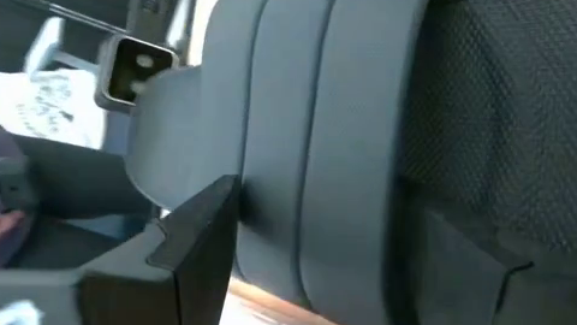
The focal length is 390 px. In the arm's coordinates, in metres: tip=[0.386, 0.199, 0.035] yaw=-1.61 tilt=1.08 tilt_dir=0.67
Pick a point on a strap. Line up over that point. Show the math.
Strap: at (368, 134)
Where the gripper would land: (309, 189)
Error right in the picture ~ 0.029 m
Error up in the picture ~ 0.006 m
Picture right, in the arm's axes = (cos(yaw), sin(yaw)) = (cos(-1.61), sin(-1.61)) = (-0.039, -0.999)
Picture up, in the arm's axes = (-sin(yaw), cos(yaw)) = (0.999, -0.039)
Move = error right * picture right + error up * picture up = 0.029 * (-0.039, -0.999) + 0.006 * (0.999, -0.039) = (0.005, -0.029) m
Goal = tip + move = (0.386, 0.199) + (0.005, -0.029) = (0.391, 0.170) m
Distance to move = sqrt(0.005**2 + (-0.029)**2) = 0.029 m
Lined up to begin with (within 0.02 m)? 0.029 >= 0.02, so no
